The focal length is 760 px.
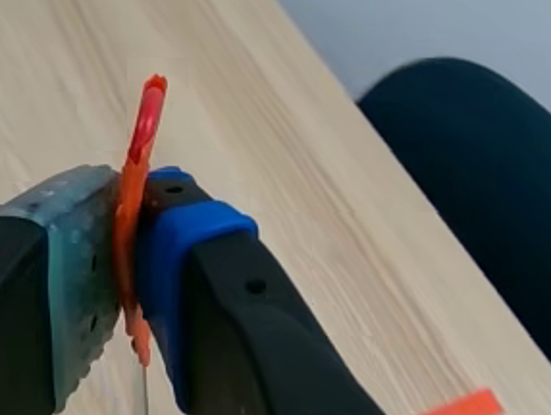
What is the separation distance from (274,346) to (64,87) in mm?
552

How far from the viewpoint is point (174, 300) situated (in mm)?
107

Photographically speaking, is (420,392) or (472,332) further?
(472,332)

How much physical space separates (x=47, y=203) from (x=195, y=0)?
2.120ft

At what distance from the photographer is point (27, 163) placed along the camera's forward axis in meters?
0.533

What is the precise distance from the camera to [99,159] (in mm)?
555

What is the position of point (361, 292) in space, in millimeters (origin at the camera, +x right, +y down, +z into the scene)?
(60, 60, 552)

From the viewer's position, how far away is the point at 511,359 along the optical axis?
1.823 ft

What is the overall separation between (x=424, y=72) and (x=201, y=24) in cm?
20.8

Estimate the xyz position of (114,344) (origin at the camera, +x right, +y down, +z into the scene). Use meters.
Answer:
(-0.100, 0.084, 0.463)

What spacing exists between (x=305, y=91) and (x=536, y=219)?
0.220 metres

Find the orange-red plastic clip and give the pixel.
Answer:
(147,118)

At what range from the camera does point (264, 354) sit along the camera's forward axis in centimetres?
7.8

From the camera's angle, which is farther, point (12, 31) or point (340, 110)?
point (340, 110)

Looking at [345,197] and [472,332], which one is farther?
[345,197]

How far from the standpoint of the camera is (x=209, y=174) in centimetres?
58.0

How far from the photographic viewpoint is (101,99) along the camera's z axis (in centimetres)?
59.5

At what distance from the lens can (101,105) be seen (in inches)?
23.30
